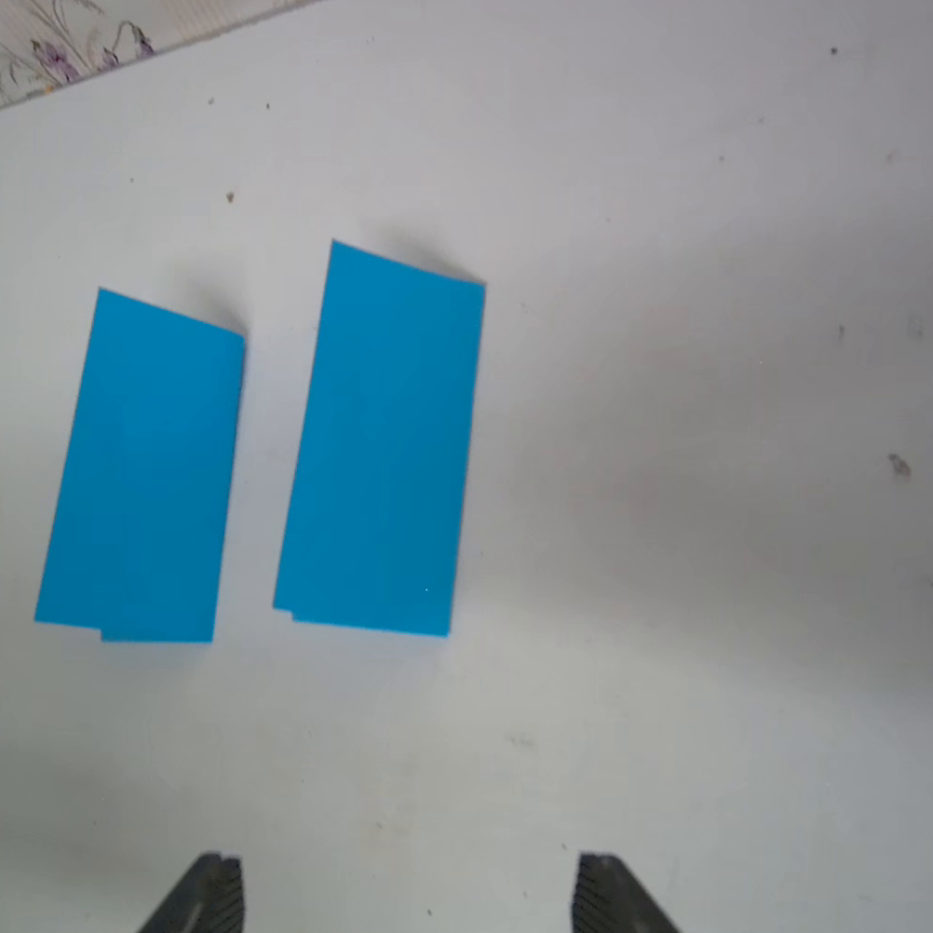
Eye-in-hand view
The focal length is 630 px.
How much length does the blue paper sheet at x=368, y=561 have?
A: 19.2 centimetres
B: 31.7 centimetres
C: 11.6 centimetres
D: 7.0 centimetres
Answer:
C
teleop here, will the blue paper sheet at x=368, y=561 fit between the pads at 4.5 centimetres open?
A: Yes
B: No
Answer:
B
